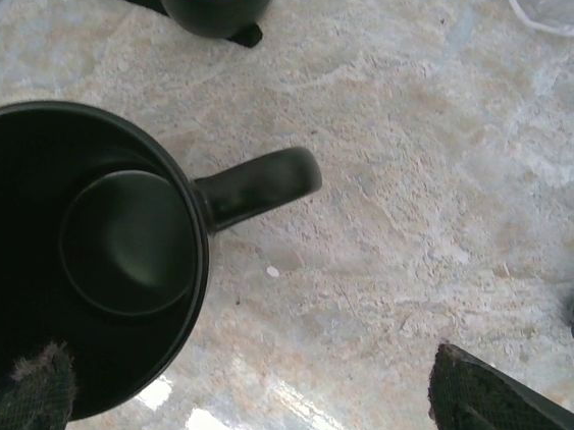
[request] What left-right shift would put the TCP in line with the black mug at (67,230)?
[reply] Left 0.086 metres
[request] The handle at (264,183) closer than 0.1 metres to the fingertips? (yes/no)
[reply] Yes
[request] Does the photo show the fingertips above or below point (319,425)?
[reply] Above
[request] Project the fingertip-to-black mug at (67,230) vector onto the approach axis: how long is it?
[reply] 0.096 metres
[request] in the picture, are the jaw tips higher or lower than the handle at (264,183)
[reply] Lower
